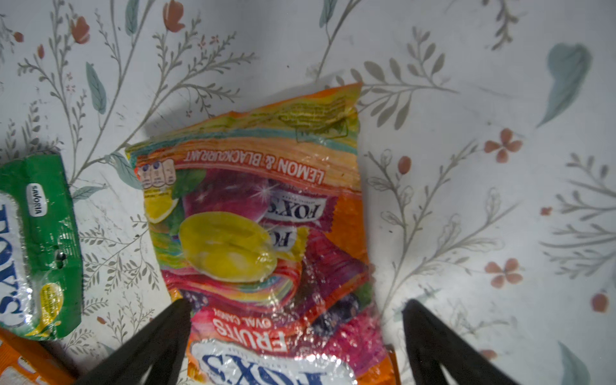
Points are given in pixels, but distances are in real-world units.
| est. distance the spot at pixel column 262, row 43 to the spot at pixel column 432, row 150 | 9.6 centimeters. |
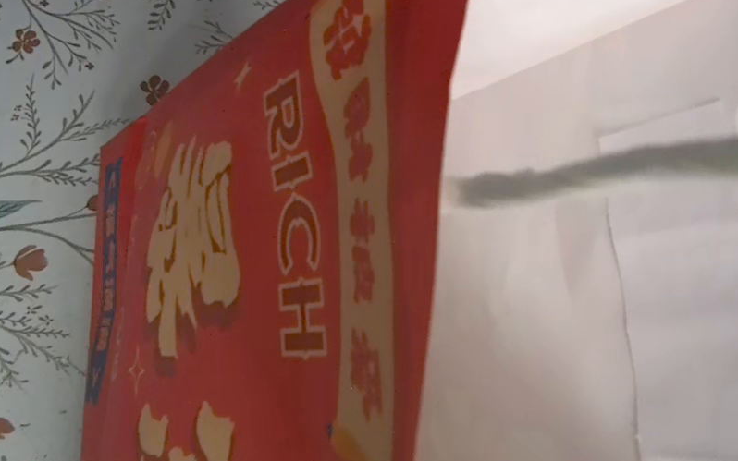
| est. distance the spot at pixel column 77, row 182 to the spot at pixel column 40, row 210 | 2.2 centimeters. |
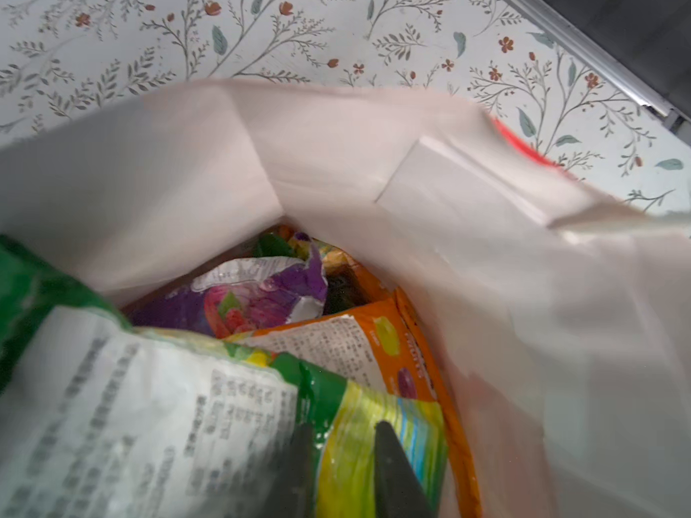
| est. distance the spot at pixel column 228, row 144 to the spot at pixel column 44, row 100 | 35.4 centimeters. |
